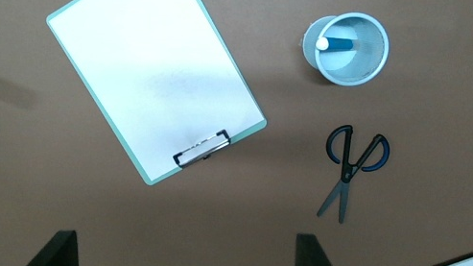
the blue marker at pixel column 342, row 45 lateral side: right
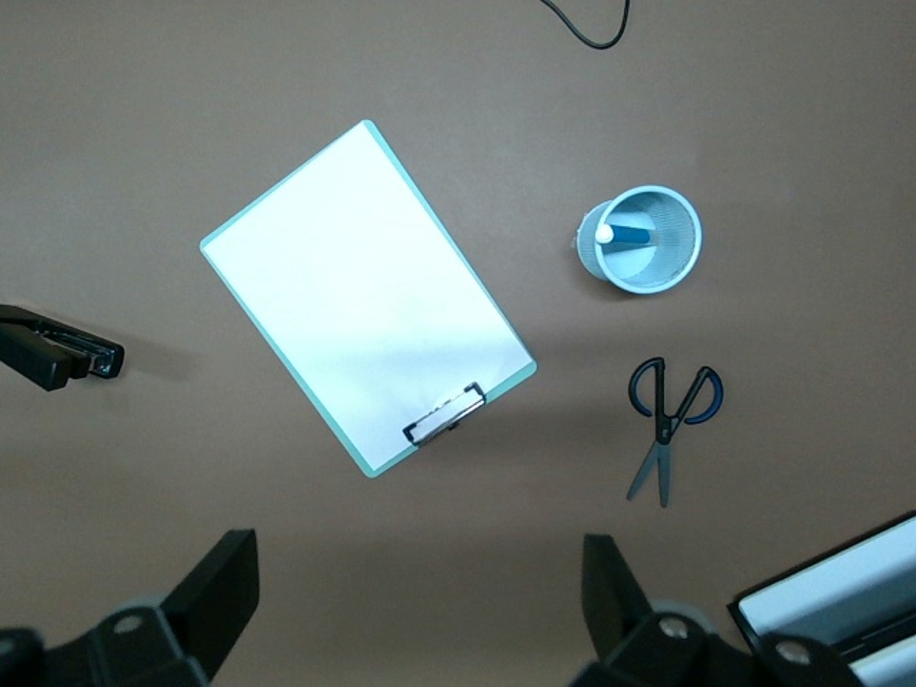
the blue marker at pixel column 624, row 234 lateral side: right
